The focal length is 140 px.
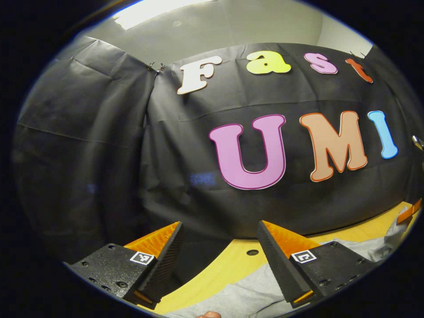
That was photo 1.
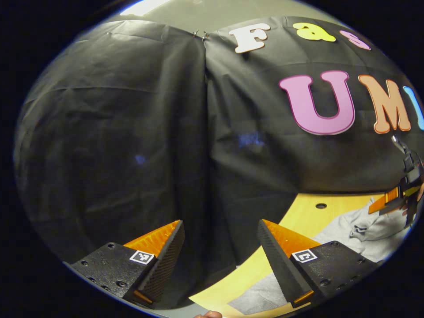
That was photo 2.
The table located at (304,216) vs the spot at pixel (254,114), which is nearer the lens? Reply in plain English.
Should be the table located at (304,216).

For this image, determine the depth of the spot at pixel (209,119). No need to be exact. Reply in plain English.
About 72 cm from the camera.

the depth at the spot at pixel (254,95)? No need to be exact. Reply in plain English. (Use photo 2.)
Roughly 62 cm from the viewpoint.

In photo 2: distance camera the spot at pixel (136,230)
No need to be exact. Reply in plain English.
Roughly 33 cm from the viewpoint.

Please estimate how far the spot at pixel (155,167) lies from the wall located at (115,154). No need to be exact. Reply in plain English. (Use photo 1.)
roughly 23 cm

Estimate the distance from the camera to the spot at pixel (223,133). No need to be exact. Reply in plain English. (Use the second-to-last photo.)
The camera is 62 cm from the spot at pixel (223,133).

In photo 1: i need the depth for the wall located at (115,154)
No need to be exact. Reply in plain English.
I'd estimate 51 cm.

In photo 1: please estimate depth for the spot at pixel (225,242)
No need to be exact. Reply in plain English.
Around 62 cm.

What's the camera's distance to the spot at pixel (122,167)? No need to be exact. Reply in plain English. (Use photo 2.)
That's 33 cm.

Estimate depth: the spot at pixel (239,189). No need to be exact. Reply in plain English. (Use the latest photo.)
About 71 cm.

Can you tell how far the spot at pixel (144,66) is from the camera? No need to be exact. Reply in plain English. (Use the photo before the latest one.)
Roughly 72 cm from the viewpoint.

